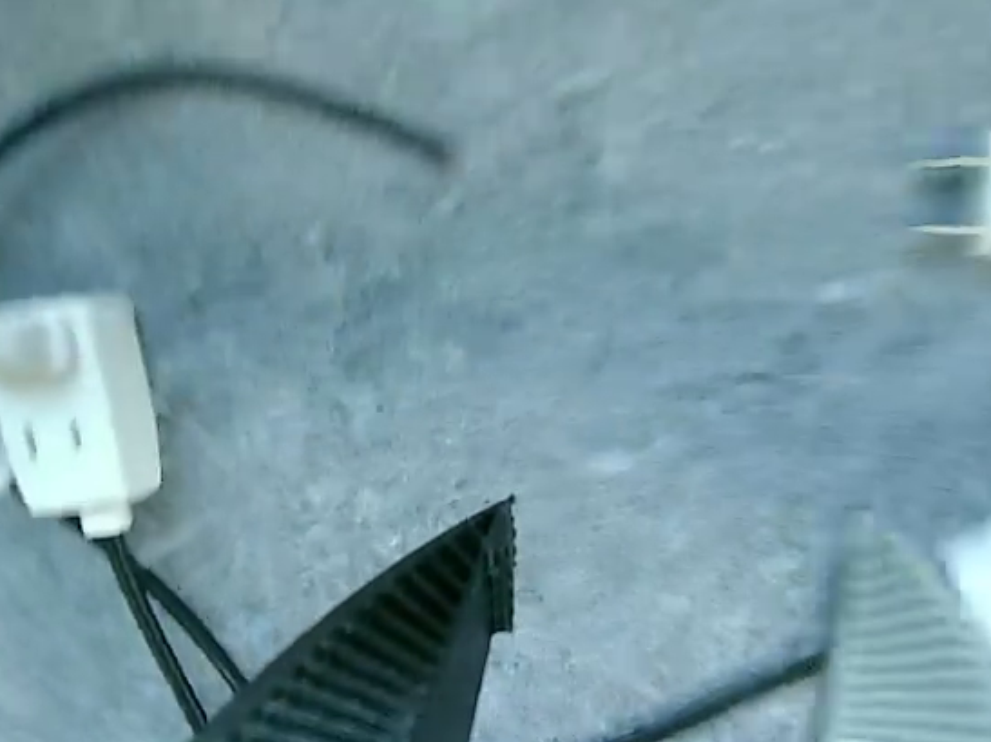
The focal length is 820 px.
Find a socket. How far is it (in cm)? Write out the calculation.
Position in the image: (73, 408)
Edge pixels: (47, 298), (91, 536)
Size in the image = √((91 - 47)² + (536 - 298)²) = 242 px
Physical size ≈ 5.8 cm
Depth = focal length × physical size / size in the image = 820 × 5.8 / 242 = 19.7 cm
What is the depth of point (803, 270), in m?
0.175
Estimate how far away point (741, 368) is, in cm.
18.2
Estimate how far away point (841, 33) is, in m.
0.161
